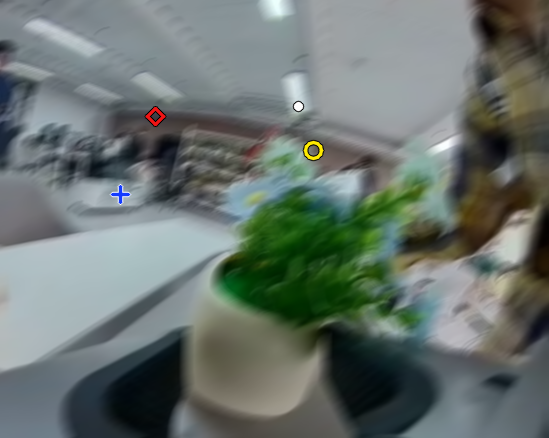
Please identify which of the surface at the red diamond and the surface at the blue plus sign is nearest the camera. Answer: The surface at the blue plus sign.
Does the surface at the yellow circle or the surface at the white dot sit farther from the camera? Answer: The surface at the yellow circle.
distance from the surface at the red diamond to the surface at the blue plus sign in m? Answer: 2.86 m.
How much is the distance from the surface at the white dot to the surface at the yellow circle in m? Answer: 1.34 m.
